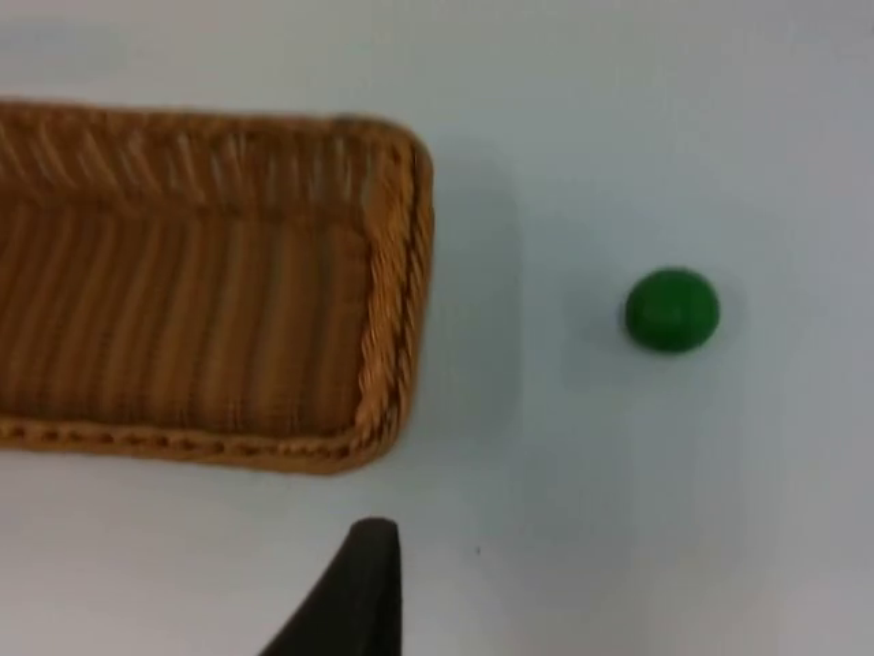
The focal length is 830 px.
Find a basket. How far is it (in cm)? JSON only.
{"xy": [213, 274], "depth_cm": 43.5}
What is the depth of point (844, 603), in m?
0.366
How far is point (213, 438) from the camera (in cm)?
34.1
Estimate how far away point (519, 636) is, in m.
0.365
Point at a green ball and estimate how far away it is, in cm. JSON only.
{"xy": [672, 308], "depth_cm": 39.0}
